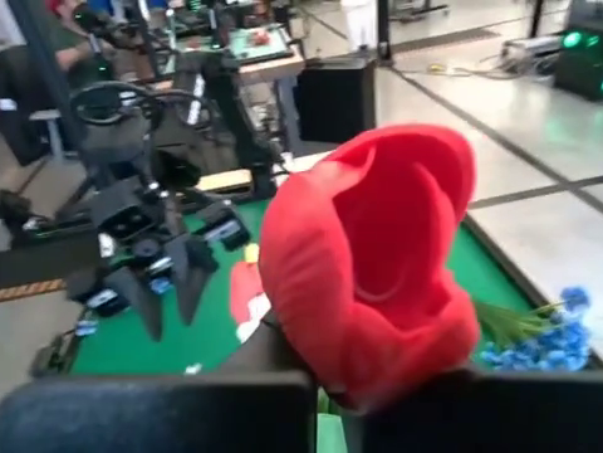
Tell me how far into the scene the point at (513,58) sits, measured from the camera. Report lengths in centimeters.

361.0 cm.

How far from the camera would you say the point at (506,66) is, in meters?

3.677 m.

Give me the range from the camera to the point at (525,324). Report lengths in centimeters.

57.3 cm.

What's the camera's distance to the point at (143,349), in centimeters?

65.9 cm.

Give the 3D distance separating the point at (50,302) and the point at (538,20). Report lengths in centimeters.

449.4 cm.

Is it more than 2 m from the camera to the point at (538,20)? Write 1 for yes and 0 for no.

1

